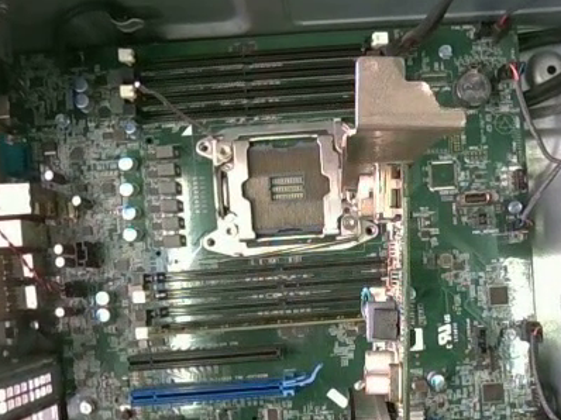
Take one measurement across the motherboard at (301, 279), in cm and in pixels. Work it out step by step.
Actual span ~ 28.6 cm
Endpoints: (46, 301), (528, 260)
Span in pixels = sqrt((528 - 46)**2 + (301 - 260)**2) = 484 px
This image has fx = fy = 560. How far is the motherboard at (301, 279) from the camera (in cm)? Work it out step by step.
Depth = focal length * actual span / span in pixels = 560 * 28.6 / 484 = 33.1 cm
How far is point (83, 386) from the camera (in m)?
0.33
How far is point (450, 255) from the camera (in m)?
0.33
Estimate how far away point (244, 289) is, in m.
0.33
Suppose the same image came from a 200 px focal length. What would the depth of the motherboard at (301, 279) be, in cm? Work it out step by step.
Depth = focal length * actual span / span in pixels = 200 * 28.6 / 484 = 11.8 cm
